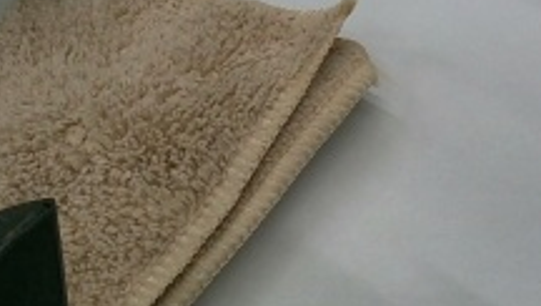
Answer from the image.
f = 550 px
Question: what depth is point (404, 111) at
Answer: 0.161 m

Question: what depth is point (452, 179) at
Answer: 0.146 m

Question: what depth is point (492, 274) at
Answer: 0.130 m

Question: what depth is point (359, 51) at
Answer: 0.152 m

